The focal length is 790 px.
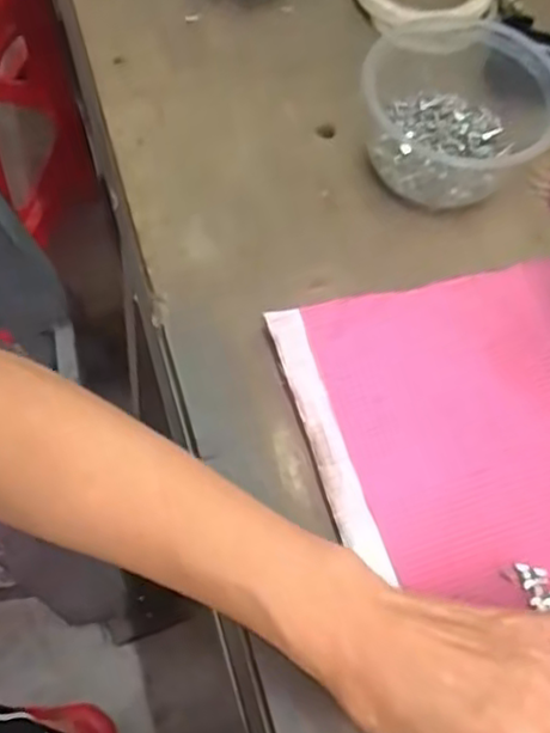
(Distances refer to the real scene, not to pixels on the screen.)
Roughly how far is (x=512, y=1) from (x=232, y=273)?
0.988ft

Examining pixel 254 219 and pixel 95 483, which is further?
pixel 254 219

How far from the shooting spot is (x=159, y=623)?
1.03 m

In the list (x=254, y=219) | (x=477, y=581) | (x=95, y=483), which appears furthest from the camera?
(x=254, y=219)

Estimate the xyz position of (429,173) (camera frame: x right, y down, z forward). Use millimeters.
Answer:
(90, -113, 511)

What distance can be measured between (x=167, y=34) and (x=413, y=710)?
469 millimetres

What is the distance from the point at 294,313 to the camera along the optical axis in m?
0.45

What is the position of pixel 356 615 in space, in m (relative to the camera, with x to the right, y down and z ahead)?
(0.032, 0.100, 0.312)

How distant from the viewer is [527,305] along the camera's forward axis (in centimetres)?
47.4

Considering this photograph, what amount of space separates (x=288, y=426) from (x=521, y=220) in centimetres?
20.4

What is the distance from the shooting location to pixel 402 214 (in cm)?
52.3

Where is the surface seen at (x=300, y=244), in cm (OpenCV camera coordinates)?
(1.3, -7.2, 49.9)

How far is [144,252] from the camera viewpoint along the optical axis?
483 millimetres

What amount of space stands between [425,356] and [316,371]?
0.06 m

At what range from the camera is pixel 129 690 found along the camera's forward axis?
3.178 ft

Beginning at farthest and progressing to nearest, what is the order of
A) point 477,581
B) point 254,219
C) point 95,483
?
1. point 254,219
2. point 477,581
3. point 95,483

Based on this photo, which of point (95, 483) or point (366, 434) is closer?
point (95, 483)

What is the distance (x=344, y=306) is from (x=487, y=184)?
127 mm

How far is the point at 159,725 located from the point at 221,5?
0.79m

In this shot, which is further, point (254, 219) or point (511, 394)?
point (254, 219)

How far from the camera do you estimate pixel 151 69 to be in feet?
1.83

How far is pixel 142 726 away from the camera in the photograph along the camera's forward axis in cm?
94.1

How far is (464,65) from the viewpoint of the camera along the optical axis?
579mm
